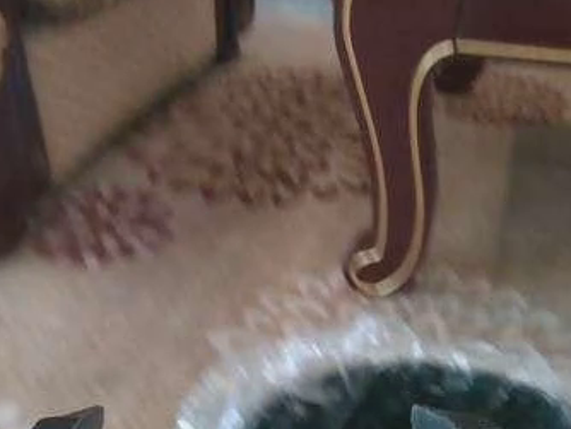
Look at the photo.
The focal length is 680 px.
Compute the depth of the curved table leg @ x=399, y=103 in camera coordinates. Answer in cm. 72.7 cm.
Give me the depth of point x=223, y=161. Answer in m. 1.162 m.
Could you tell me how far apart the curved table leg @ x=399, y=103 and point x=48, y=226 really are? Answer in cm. 54.3 cm.
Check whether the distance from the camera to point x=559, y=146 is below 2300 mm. Yes.
